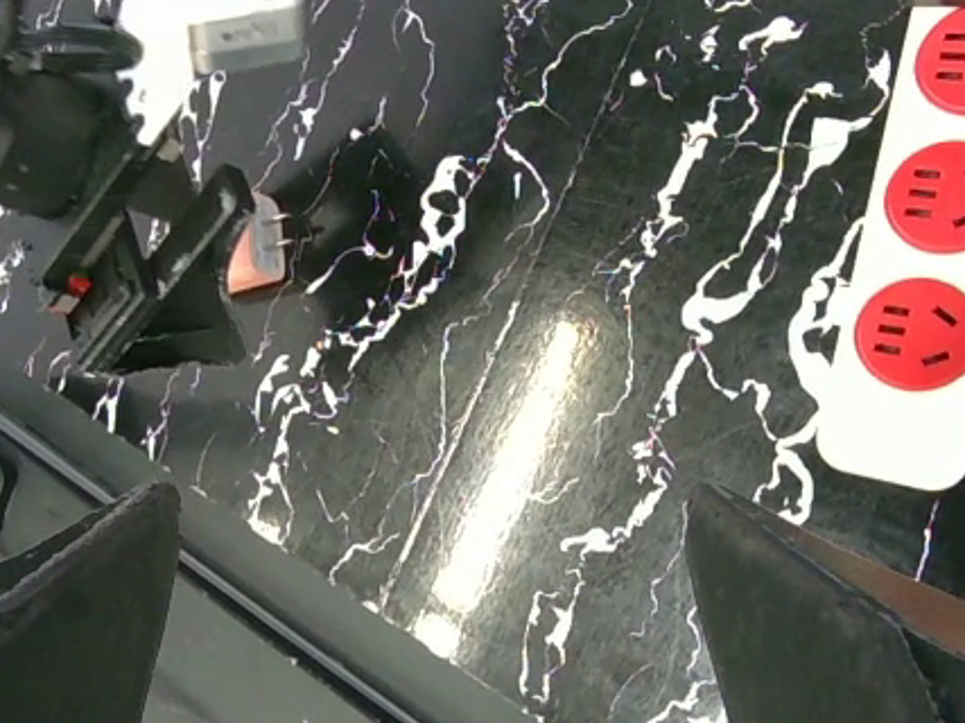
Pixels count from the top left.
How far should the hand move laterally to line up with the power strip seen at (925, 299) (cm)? Maybe 16cm right.
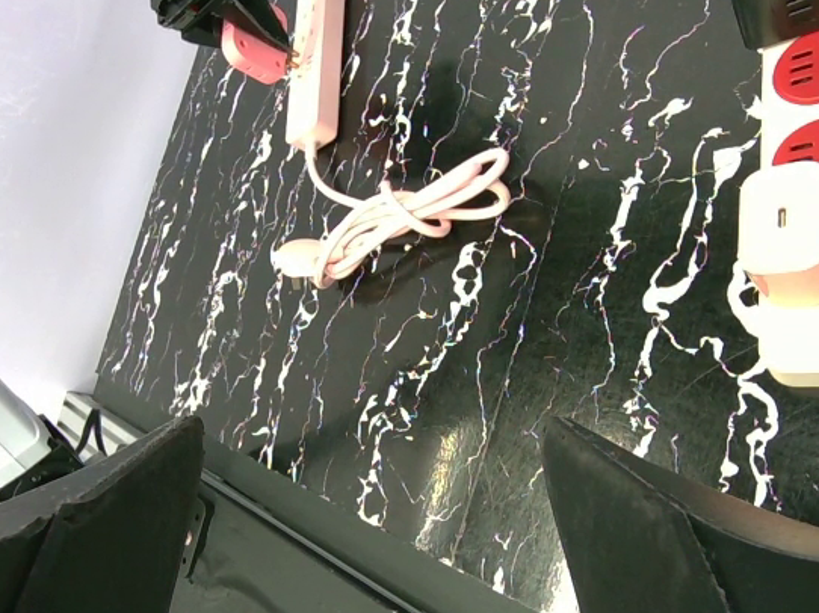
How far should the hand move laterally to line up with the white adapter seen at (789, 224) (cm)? Maybe 15cm right.
